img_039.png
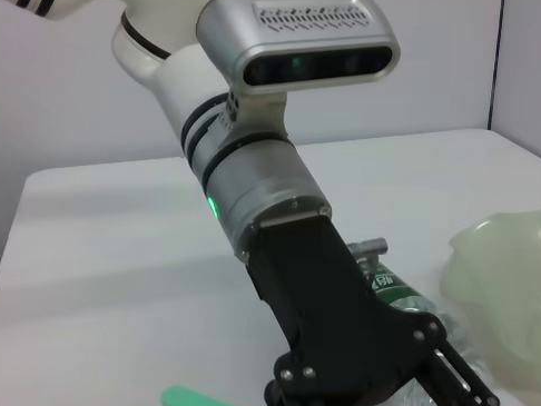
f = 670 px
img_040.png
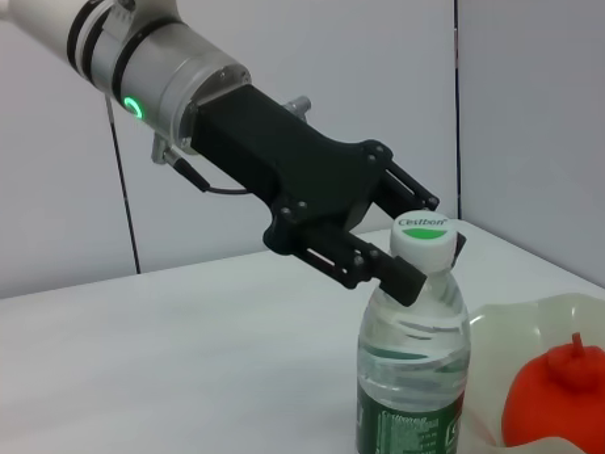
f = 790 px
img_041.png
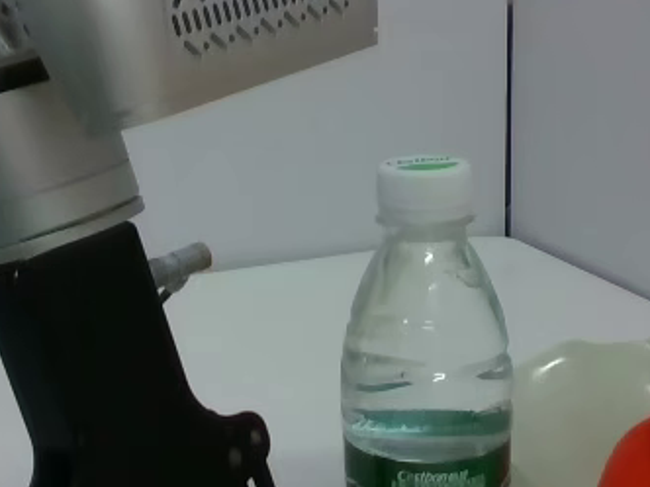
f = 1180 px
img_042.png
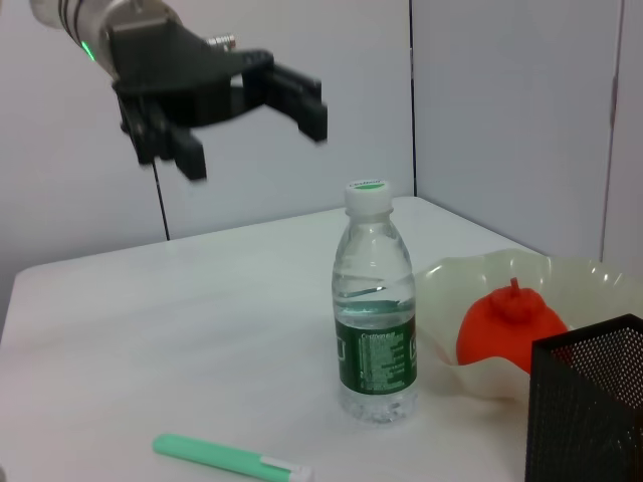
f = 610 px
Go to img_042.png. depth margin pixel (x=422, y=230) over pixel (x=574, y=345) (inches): 19.3
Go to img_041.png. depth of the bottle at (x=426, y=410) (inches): 15.4
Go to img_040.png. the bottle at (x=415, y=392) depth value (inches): 16.5
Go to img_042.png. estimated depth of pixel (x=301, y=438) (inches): 17.5
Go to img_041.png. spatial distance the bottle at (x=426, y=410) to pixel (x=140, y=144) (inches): 20.3
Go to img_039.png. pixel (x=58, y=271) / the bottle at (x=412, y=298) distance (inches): 12.5
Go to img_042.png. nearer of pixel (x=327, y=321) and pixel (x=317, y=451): pixel (x=317, y=451)
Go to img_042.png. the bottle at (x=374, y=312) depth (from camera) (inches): 16.4
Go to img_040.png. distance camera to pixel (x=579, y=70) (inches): 28.6
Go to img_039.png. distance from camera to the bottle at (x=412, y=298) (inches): 16.3
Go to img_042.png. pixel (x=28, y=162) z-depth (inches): 30.9
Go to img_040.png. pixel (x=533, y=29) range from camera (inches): 30.9
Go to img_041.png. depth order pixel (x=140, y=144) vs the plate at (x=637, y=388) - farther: pixel (x=140, y=144)
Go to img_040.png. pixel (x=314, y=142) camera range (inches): 15.5
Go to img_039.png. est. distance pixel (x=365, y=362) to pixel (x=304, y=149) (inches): 23.3
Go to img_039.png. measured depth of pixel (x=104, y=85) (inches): 31.6
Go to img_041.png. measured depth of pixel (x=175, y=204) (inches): 34.8
